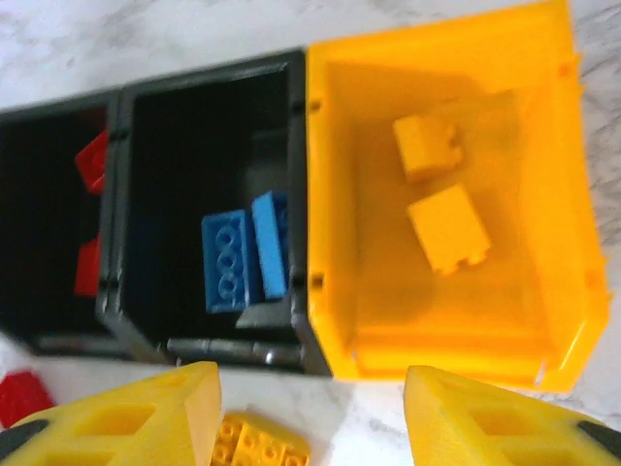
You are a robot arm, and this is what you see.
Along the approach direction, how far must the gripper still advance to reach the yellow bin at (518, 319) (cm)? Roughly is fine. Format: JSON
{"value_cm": 11}
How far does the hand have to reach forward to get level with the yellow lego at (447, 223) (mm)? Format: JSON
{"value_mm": 126}
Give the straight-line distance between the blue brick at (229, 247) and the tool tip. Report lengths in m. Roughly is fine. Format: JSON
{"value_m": 0.18}
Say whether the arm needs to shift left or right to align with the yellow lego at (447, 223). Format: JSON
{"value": "right"}
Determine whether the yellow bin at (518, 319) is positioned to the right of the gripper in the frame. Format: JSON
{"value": true}
